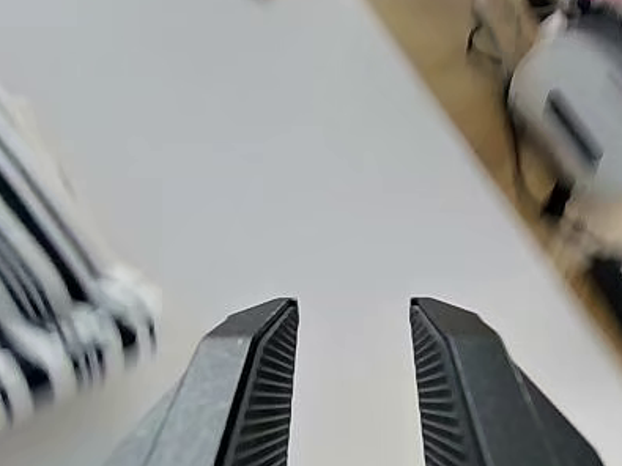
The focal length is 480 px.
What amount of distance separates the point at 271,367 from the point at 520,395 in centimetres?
3.9

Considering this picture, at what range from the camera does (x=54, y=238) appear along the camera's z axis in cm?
12.8

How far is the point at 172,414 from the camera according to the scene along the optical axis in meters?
0.06

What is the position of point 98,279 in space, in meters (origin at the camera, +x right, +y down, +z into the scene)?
(-0.054, 0.012, 0.128)

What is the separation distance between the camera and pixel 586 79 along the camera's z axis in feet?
1.38

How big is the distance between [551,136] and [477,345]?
0.44 meters

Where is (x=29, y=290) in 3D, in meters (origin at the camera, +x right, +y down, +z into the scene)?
(-0.065, 0.014, 0.118)

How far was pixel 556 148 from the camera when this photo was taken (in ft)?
1.46

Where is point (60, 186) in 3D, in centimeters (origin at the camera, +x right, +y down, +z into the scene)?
(-6.6, -1.2, 13.7)

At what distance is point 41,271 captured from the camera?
122mm

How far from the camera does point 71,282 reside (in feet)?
0.41

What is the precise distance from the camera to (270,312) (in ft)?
0.29

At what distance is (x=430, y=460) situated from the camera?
0.236 feet

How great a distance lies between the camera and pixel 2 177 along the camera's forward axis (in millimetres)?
130
